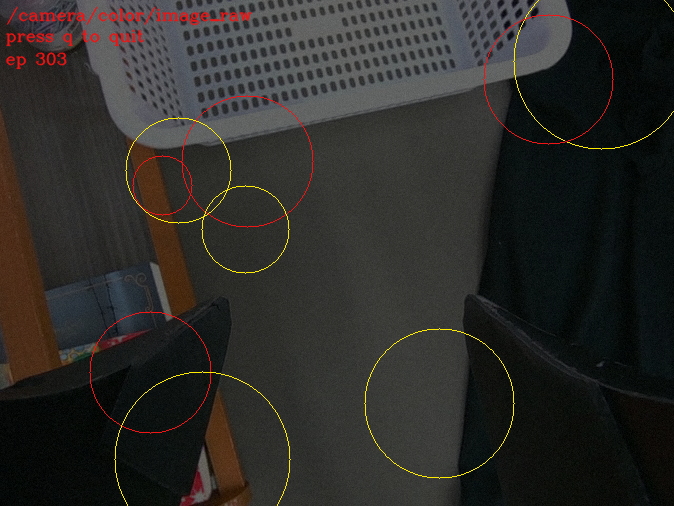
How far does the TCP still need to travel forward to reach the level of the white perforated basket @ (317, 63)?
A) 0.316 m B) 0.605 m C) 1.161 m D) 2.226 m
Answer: A
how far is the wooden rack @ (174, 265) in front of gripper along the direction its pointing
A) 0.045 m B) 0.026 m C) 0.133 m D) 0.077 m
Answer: C
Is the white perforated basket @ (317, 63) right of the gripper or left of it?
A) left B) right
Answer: A
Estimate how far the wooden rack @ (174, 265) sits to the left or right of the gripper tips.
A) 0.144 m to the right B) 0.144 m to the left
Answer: B
